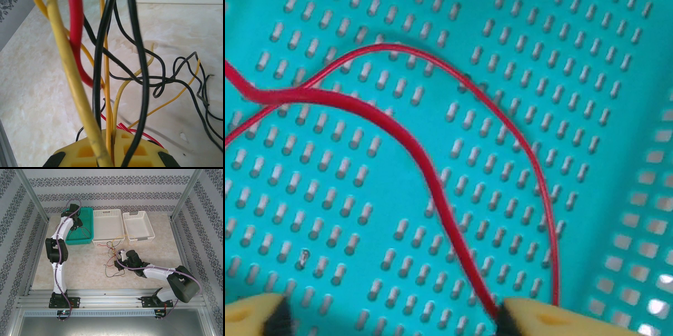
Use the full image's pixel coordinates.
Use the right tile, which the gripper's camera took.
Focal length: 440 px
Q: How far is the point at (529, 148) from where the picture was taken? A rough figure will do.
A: approx. 8 in
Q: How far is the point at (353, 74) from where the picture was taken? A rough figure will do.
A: approx. 8 in
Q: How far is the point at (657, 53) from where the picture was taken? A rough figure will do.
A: approx. 9 in
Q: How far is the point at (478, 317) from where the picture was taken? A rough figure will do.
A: approx. 8 in
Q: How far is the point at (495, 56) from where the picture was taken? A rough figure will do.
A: approx. 9 in
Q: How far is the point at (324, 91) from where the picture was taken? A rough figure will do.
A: approx. 8 in
